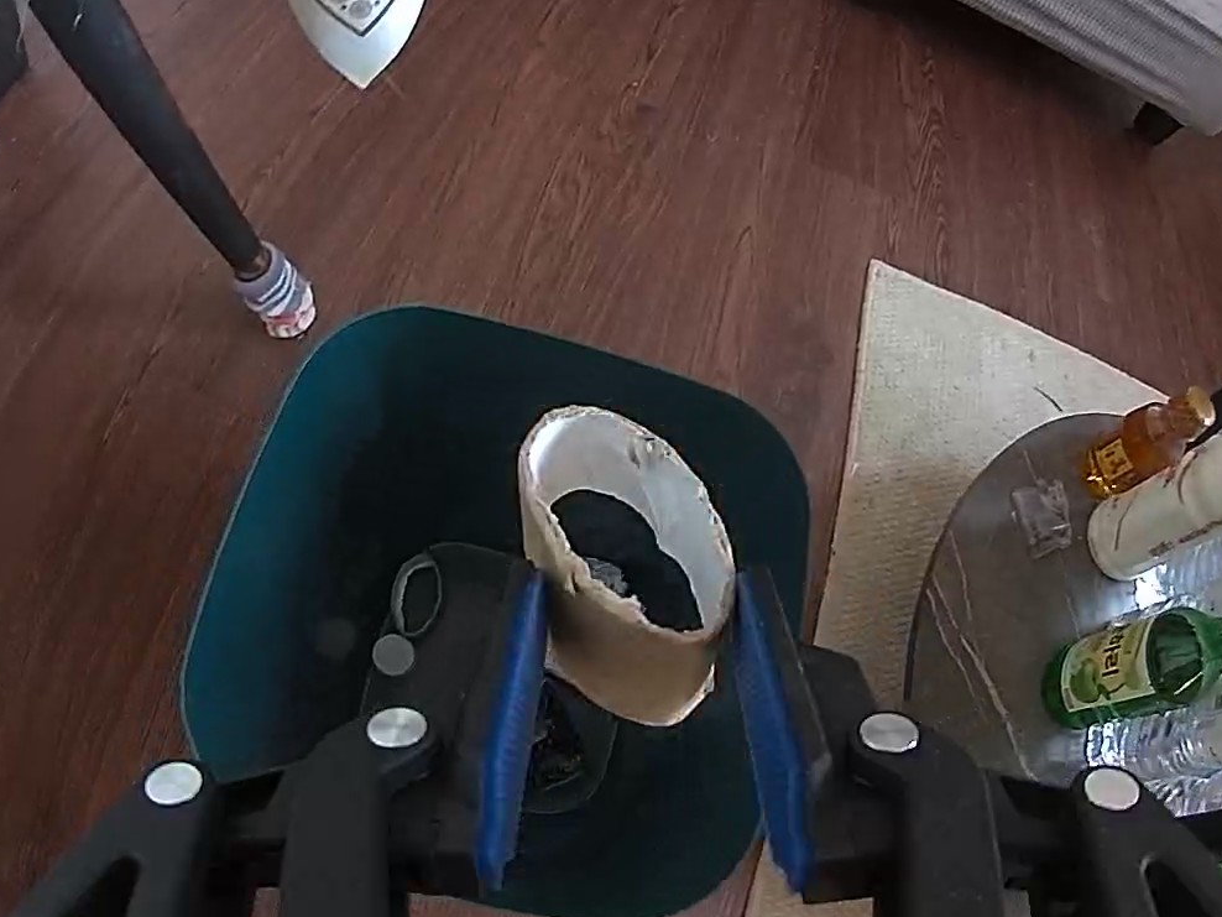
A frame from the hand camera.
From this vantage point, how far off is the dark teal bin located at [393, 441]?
roughly 38.9 centimeters
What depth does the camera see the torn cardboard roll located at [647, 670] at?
roughly 11.4 centimeters
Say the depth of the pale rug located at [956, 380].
roughly 71.3 centimeters
